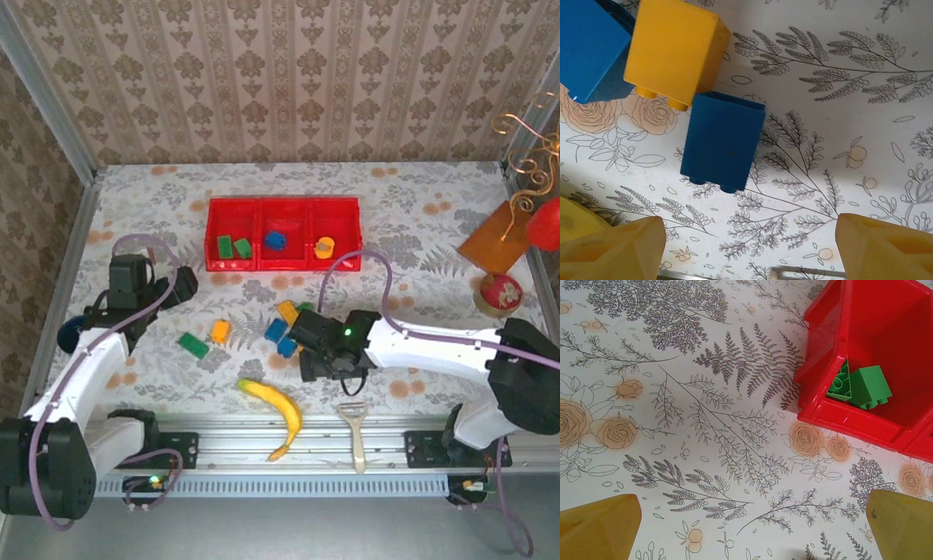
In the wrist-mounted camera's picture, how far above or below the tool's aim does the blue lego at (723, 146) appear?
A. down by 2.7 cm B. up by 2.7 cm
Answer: B.
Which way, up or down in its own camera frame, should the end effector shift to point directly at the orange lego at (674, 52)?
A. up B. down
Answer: A.
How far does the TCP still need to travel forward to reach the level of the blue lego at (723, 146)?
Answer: 2.0 cm
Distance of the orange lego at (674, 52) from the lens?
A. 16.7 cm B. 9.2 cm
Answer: B.
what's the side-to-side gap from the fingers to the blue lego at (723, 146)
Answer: Left by 1.2 cm
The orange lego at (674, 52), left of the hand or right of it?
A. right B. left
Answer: B.
